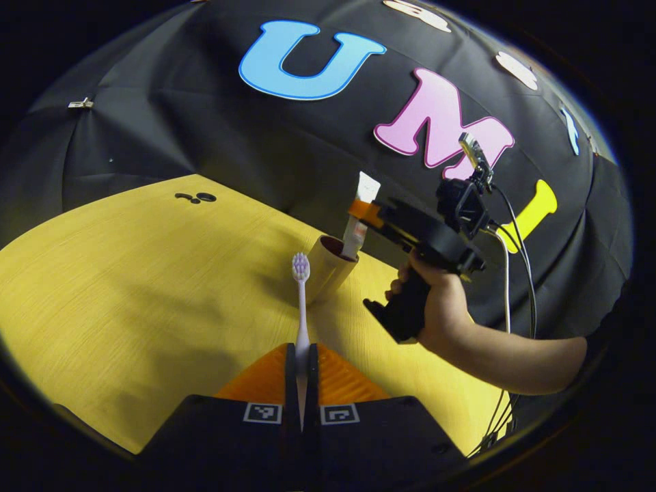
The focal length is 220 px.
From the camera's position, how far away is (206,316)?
22.2 cm

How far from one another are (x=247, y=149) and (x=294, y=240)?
0.30 metres

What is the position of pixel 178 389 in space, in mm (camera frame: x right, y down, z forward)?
(-136, 154, 125)

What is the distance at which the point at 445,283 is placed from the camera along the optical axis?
0.17 meters

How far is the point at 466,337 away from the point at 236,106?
25.52 inches

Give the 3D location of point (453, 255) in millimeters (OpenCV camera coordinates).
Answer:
(105, 9, 161)

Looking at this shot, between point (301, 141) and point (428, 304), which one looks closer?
point (428, 304)

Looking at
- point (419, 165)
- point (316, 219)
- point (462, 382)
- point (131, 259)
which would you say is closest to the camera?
point (131, 259)

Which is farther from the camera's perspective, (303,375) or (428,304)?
(428,304)

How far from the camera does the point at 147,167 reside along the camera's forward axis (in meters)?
0.44

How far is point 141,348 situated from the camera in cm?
13.5

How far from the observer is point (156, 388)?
11.0 centimetres

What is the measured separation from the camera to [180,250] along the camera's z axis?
291 mm

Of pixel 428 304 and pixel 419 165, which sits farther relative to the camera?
pixel 419 165

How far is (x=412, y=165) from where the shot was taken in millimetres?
485

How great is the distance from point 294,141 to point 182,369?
545 millimetres

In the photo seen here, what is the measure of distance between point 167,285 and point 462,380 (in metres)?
0.60

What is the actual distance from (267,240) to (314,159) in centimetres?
25.4

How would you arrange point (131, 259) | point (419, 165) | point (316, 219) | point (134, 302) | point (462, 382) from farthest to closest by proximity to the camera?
point (316, 219), point (419, 165), point (462, 382), point (131, 259), point (134, 302)

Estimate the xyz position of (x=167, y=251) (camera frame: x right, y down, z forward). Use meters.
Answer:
(-0.246, 0.009, 0.272)

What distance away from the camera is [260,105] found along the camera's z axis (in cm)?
40.8

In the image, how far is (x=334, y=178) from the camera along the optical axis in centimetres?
53.2

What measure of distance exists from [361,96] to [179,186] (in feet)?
1.74
